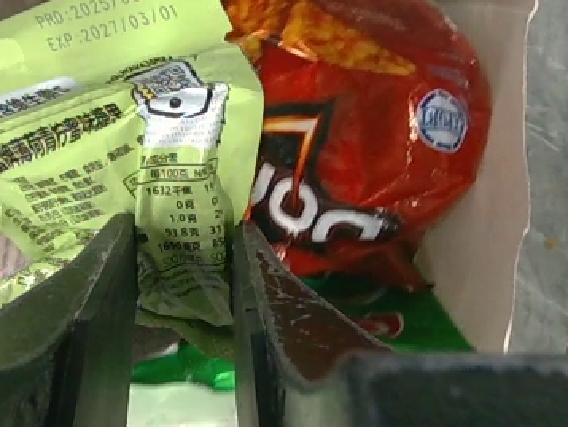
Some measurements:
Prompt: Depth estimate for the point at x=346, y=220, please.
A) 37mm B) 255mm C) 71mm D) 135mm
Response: B

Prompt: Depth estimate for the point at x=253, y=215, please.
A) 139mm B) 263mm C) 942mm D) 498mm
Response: B

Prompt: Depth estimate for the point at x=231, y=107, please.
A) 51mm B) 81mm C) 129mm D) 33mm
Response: C

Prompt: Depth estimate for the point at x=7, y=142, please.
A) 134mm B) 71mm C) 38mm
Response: A

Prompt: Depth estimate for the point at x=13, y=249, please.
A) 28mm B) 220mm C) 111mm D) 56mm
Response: B

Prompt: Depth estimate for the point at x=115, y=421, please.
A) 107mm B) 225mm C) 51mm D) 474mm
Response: A

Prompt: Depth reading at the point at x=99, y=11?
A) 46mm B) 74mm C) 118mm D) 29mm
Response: C

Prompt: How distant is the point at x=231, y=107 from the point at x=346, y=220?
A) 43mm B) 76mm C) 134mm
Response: C

